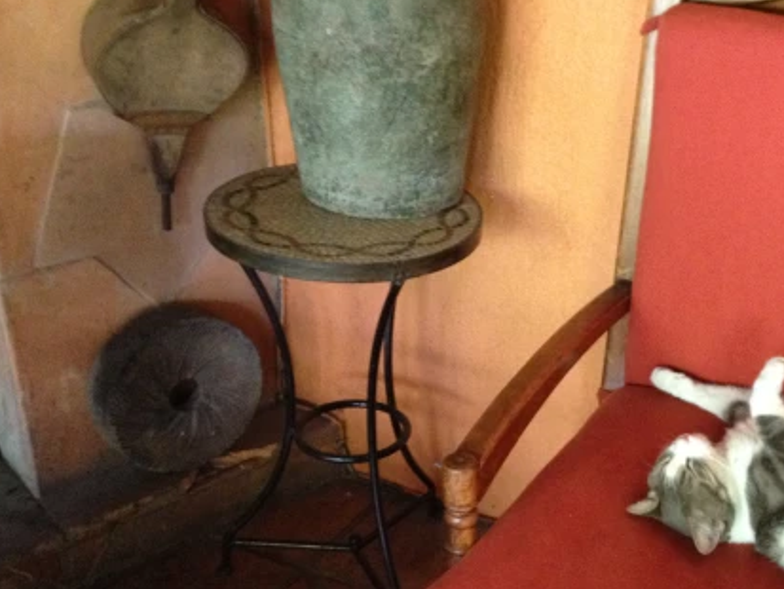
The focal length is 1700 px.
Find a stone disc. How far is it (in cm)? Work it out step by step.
Position in the image: (175, 388)
Endpoints: (97, 426), (255, 348)
Size in pixels = sqrt((255 - 97)^2 + (426 - 348)^2) = 176 px
True size ≈ 23.0 cm
Distance = focal length * true size / size in pixels = 1700 * 23.0 / 176 = 222.2 cm
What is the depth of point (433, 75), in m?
1.815
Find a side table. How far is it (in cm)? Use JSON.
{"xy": [348, 257], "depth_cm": 182.7}
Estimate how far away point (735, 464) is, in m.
1.774
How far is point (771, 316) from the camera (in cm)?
184.0
